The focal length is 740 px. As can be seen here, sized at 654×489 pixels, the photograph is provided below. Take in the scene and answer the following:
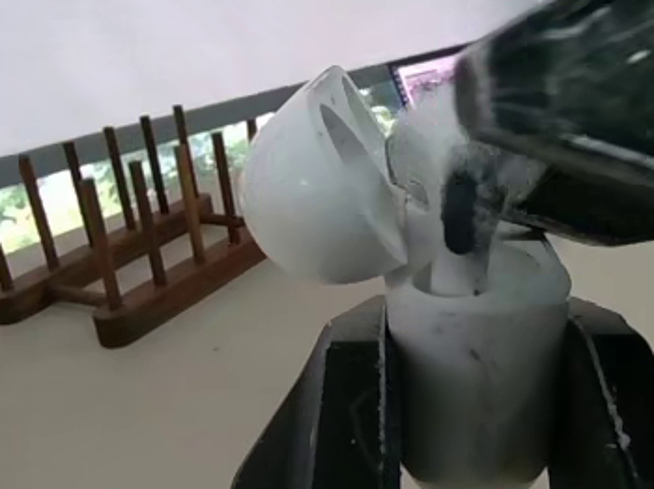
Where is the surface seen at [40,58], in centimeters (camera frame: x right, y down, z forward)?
(-26.0, -17.0, 71.2)

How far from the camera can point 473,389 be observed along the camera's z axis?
7.5cm

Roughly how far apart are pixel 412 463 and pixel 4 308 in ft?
1.416

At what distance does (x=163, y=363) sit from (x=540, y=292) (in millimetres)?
346

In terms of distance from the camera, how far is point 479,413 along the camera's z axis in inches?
2.98

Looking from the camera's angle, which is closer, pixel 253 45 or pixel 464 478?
pixel 464 478

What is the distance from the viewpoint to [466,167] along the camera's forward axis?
67 millimetres

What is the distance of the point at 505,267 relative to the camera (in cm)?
7.5

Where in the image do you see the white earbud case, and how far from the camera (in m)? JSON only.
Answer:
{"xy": [468, 389], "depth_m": 0.075}

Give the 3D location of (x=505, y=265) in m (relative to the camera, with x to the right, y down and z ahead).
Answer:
(0.018, 0.002, 0.075)

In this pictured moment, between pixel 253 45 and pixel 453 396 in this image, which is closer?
pixel 453 396

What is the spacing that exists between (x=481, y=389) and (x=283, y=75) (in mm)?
873

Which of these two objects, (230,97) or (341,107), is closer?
(341,107)

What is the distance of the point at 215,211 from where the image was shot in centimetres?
59.3

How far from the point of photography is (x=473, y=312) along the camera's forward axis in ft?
0.233

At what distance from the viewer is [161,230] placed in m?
0.539

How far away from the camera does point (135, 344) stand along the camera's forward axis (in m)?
0.420

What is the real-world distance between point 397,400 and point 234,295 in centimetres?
40.1
